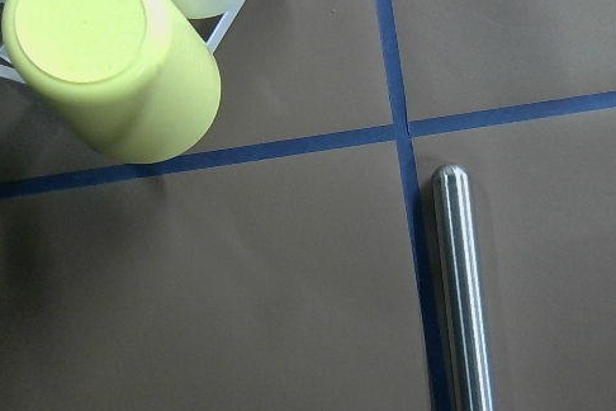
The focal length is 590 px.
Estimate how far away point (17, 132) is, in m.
0.360
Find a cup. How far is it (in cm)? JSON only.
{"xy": [94, 36], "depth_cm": 20.6}
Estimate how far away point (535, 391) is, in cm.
36.4
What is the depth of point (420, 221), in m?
0.362
